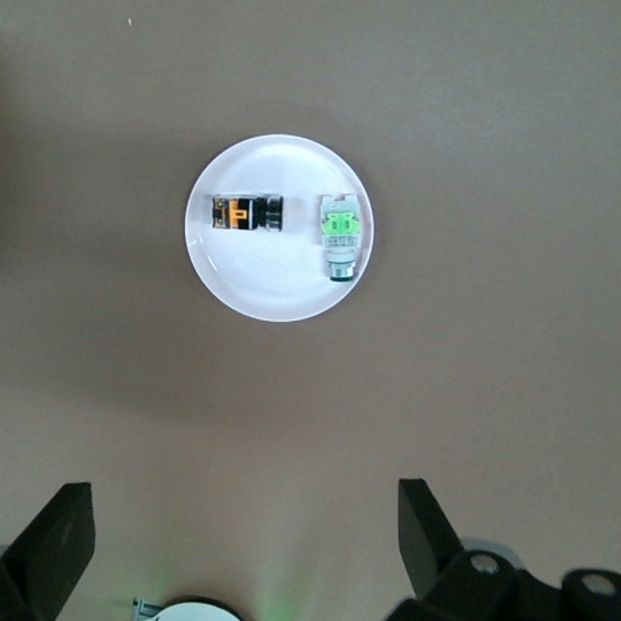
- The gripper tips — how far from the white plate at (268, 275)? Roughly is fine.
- 38 cm
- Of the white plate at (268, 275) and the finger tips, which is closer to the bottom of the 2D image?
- the finger tips
